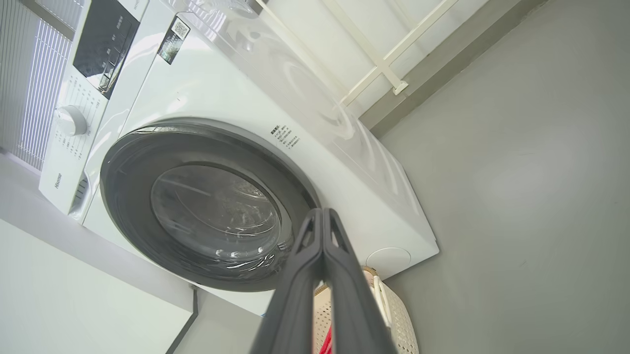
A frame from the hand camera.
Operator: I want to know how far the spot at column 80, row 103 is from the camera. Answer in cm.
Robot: Its depth is about 43.5 cm.
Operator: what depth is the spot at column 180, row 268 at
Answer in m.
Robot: The spot at column 180, row 268 sits about 0.618 m away.
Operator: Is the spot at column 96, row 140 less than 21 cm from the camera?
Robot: no
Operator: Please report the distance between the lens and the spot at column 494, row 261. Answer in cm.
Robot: 47.5 cm, roughly.
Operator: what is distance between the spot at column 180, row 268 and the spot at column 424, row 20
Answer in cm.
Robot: I get 129.7 cm.
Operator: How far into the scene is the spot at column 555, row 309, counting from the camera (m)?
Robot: Approximately 0.358 m.
